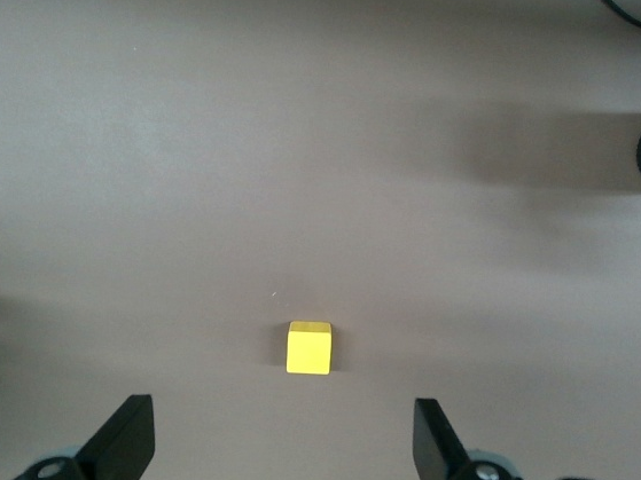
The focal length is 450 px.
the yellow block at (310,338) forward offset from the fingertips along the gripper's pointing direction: 33.4 cm
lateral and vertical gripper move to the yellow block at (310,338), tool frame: 0.6 cm to the right; 8.2 cm down
